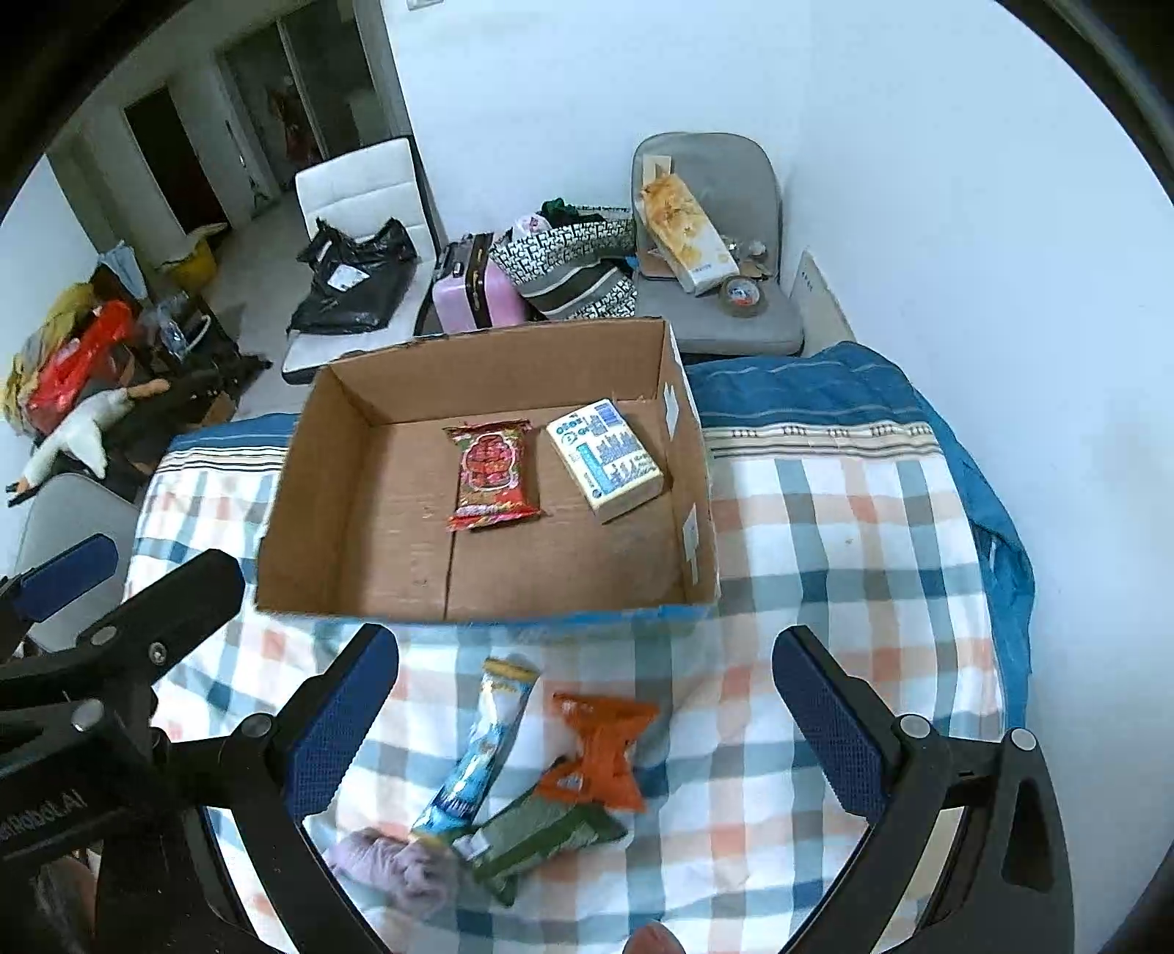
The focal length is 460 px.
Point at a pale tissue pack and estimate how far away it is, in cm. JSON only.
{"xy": [605, 459], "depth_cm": 36.7}
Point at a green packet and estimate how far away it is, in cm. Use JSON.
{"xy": [543, 834], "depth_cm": 25.7}
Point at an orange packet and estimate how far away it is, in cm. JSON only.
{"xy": [602, 749], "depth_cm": 27.9}
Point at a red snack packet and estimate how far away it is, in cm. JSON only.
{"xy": [490, 475], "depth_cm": 39.8}
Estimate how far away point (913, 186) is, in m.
0.426
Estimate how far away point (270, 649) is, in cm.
34.3
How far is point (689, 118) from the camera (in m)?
0.785
